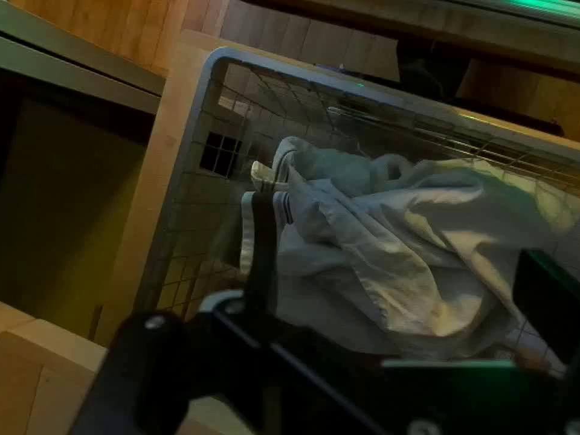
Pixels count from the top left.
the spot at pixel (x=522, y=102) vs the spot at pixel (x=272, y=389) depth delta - 99.5 centimetres
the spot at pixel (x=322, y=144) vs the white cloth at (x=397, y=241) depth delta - 15.0 centimetres
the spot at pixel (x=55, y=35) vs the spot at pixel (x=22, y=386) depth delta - 18.1 centimetres
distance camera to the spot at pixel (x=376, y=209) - 44.6 centimetres
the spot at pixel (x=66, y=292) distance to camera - 103.6 centimetres
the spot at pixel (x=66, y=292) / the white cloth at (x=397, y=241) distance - 86.7 centimetres
